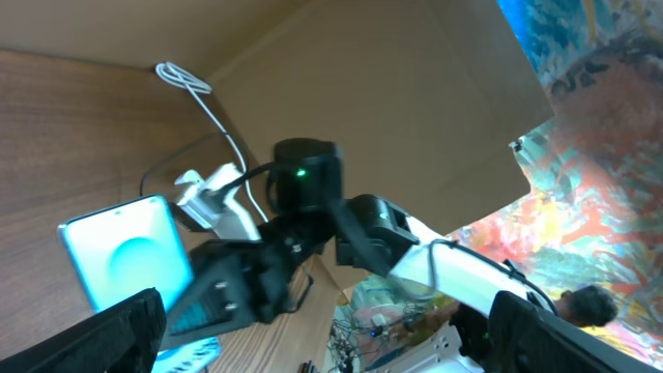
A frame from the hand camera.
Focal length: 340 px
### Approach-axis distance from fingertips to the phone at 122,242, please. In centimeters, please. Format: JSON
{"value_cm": 12}

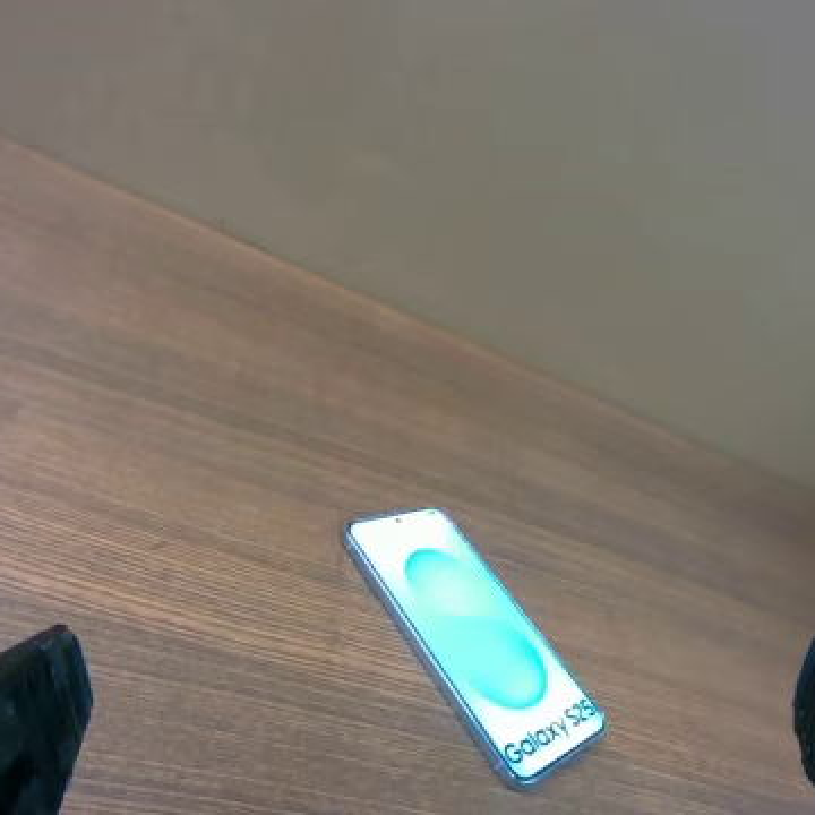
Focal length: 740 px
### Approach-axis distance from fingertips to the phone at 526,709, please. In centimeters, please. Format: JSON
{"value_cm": 16}

